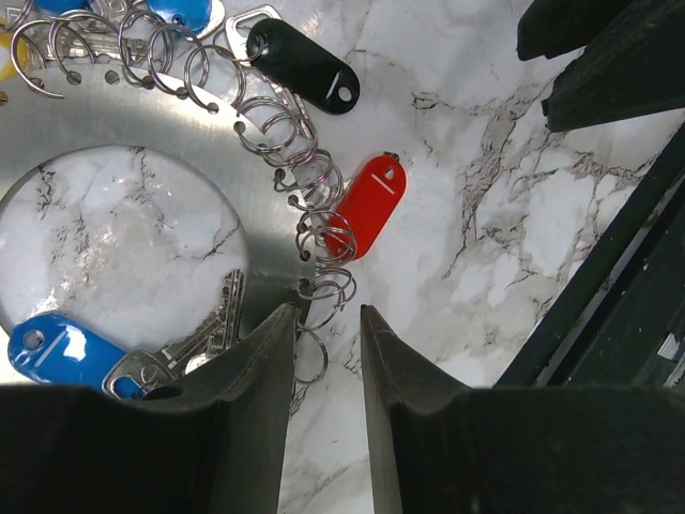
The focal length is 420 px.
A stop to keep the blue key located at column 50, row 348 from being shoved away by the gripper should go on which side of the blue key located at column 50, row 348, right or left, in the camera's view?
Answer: left
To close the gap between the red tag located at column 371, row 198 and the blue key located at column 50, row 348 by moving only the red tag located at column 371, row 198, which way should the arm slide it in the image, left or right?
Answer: left
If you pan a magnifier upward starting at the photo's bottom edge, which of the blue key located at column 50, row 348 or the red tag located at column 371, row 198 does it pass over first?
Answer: the blue key
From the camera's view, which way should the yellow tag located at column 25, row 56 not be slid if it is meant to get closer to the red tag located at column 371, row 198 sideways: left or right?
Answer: left
